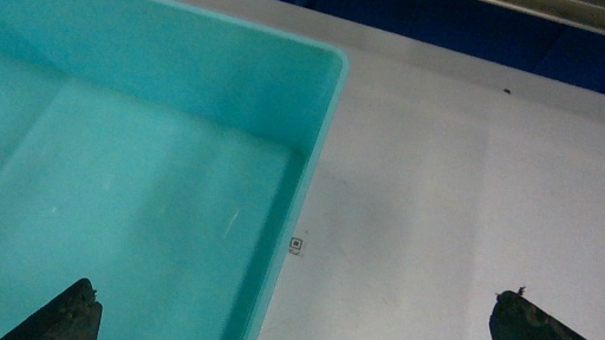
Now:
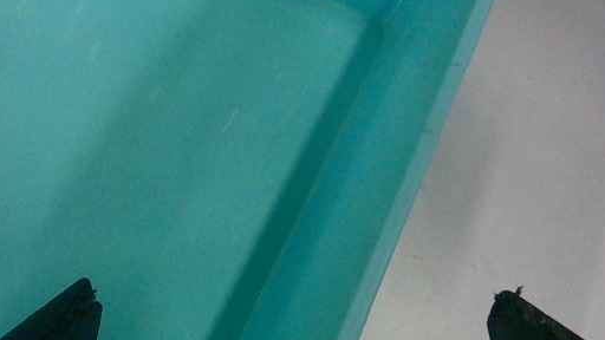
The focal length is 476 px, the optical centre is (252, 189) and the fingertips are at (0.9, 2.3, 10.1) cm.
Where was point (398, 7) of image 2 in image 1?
[308, 141]
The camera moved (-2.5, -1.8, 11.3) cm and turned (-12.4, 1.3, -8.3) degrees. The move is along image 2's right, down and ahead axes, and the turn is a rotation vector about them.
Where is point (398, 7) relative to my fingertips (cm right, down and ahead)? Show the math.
In image 1: (308, 141)
Lens distortion: small
Corrected for the turn = (308, 141) rotated by (12.4, -1.3, 8.3) degrees = (314, 42)
Disparity in x = 314 - 398 = -84 px
Pixels from centre = 314 - 252 = 62 px
Depth = (focal length * move right - pixels from centre * move ahead) / disparity = (476 * (-2.5) - 62 * 11.3) / (-84) = (-1190 - 700.6) / (-84) = -1890.6 / (-84) = 22.5 cm
Right of the camera = (x - centre x) * depth / focal length = (398 - 252) * 22.5 / 476 = 6.9 cm
Down from the camera = (y - centre y) * depth / focal length = (7 - 189) * 22.5 / 476 = -8.6 cm
Offset = (right, down, depth) - fingertips = (6.9, -8.6, 22.5) - (0.9, 2.3, 10.1) = (6.0, -10.9, 12.4) cm
Between the fingers? no
